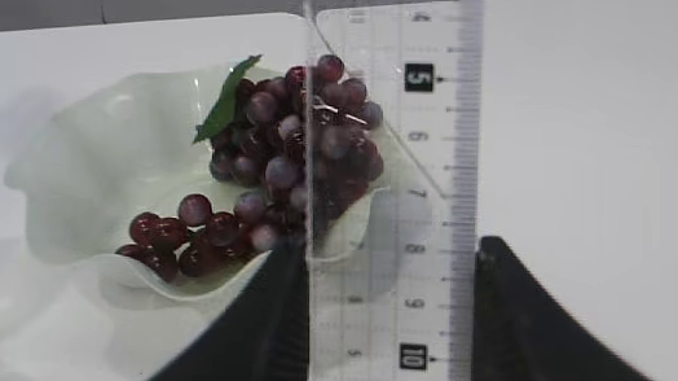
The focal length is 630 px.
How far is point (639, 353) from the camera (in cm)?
35.2
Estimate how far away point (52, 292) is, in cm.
34.7
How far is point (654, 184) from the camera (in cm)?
49.5
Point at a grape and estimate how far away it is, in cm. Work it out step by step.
Position in the image: (193, 207)
Edge pixels: (177, 210), (211, 210)
Span in the image = 211 - 177 = 34 px
Physical span ≈ 1.8 cm
Depth = focal length * physical span / span in the image = 630 * 1.8 / 34 = 33.4 cm
